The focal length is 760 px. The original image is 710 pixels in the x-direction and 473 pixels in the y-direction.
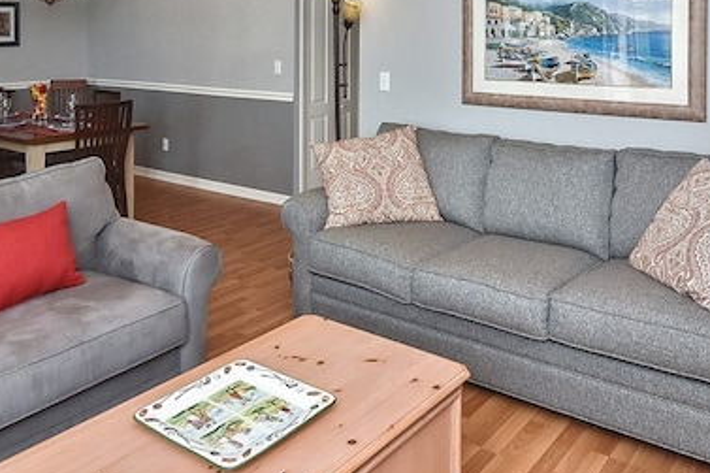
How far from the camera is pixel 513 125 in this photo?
3958 millimetres

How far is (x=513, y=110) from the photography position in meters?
3.94

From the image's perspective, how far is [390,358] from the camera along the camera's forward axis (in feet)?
7.62

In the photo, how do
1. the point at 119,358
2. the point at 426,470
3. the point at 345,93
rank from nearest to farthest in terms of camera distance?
the point at 426,470
the point at 119,358
the point at 345,93

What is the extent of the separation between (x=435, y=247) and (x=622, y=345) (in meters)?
0.95

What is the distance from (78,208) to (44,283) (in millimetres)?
423

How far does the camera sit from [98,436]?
188 centimetres

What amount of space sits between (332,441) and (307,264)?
71.9 inches

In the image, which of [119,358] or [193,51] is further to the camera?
[193,51]

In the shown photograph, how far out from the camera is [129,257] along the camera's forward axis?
3021mm

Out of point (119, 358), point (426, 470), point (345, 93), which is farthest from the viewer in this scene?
point (345, 93)

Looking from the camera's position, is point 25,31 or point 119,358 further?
point 25,31

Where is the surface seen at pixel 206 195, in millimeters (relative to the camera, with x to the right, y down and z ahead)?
(-1373, -389, 7079)

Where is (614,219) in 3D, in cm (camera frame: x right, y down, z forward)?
(111, -7, 323)

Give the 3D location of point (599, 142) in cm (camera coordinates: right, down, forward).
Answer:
(119, -46, 365)

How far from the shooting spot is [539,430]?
114 inches

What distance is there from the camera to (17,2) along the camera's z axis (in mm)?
7484

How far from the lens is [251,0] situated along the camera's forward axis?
253 inches

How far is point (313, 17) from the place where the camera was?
20.9 feet

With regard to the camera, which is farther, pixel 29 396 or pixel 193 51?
pixel 193 51

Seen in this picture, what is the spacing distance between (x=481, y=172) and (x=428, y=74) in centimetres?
87

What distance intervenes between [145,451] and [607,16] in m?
2.84

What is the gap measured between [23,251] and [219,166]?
4503 millimetres
